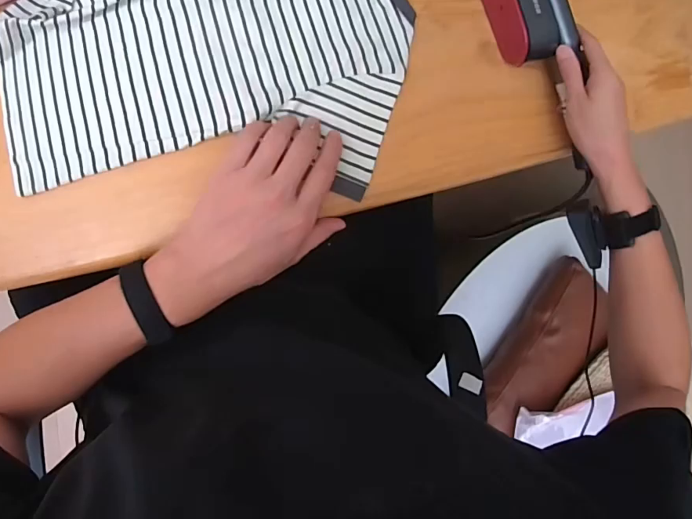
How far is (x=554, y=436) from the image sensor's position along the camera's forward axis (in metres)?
0.779

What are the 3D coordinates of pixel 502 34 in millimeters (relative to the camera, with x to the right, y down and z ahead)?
(173, -223, 445)

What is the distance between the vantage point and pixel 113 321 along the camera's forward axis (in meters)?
0.342

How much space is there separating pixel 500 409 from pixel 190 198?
2.282ft

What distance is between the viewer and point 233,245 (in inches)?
14.03

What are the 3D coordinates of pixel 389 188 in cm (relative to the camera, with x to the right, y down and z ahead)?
(4.1, -6.6, 45.3)

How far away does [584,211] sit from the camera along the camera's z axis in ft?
1.539

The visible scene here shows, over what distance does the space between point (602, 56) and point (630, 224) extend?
16.8cm

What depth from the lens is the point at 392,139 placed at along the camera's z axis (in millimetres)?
448

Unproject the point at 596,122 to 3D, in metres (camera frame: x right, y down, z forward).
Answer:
(0.249, -0.119, 0.409)

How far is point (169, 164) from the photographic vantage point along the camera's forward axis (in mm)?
394

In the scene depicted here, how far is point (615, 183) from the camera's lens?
1.346ft

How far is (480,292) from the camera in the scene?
92.3cm

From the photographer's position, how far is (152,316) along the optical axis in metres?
0.353
